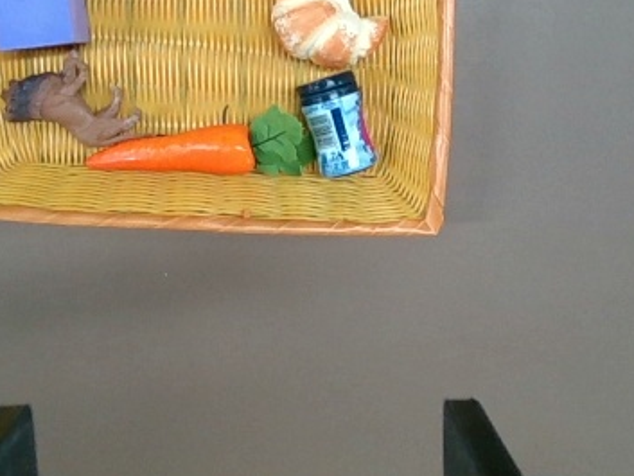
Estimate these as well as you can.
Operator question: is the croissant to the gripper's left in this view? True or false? False
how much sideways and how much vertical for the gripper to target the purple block Left: 171 mm, up: 128 mm
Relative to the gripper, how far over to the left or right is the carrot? Left: 49 mm
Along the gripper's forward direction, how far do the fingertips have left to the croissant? 384 mm
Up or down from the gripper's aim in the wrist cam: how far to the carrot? Up: 22 mm
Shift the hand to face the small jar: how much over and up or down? Right: 47 mm, up: 60 mm
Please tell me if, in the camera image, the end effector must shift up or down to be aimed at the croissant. Up
